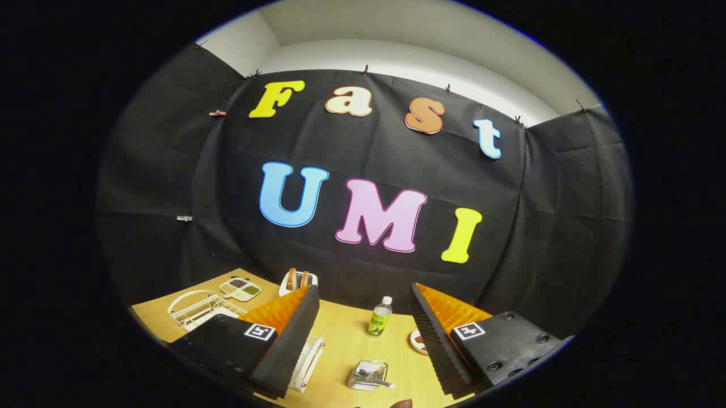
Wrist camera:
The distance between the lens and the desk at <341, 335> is 19.2 in.
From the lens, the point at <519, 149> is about 31.3 in away.
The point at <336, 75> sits 30.8 in from the camera.
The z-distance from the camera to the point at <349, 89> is 30.9 in.
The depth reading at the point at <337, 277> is 30.5 in.
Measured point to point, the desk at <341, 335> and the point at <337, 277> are 12.7 in apart.
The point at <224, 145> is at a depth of 30.0 in.
